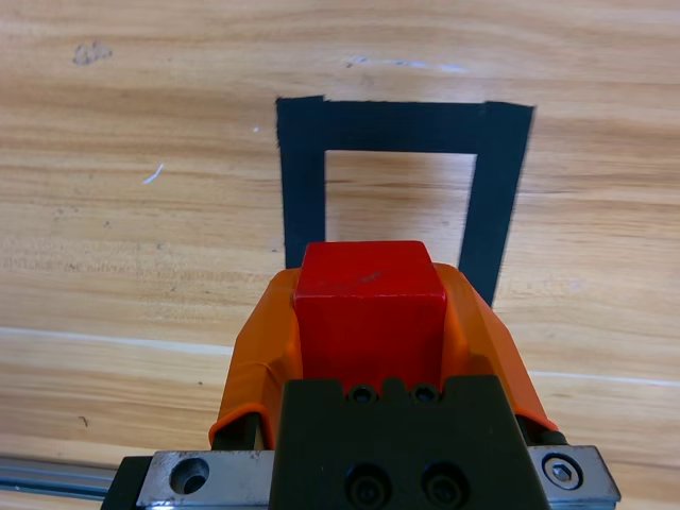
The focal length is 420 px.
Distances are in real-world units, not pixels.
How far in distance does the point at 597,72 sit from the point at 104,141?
20.5 cm

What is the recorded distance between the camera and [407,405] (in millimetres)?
76

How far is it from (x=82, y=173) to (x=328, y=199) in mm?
116

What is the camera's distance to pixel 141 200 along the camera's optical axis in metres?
0.196

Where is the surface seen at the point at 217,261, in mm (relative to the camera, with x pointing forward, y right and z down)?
(207, -60, 2)

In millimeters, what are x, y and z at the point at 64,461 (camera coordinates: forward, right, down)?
(292, -194, 144)

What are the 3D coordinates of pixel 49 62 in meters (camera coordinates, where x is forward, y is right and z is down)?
(0.173, -0.121, -0.082)

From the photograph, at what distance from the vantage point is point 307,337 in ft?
0.379

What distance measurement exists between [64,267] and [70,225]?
26 mm

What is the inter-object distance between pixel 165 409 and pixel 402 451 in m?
0.233

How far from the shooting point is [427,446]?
0.222ft

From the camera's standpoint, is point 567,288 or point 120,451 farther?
point 120,451

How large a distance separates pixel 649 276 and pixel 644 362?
0.050m

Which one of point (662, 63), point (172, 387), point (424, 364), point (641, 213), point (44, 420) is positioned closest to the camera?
point (424, 364)

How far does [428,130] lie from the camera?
17.0 cm

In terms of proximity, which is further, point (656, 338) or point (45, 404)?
point (45, 404)

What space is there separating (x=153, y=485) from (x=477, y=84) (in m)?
0.163

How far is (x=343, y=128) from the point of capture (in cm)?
17.3

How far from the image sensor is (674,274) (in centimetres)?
18.6

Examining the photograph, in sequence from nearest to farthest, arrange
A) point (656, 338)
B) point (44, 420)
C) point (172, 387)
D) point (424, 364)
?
1. point (424, 364)
2. point (656, 338)
3. point (172, 387)
4. point (44, 420)

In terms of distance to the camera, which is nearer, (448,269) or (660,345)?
(448,269)

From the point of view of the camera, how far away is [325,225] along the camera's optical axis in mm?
193

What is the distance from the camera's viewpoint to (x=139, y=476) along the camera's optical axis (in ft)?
0.248
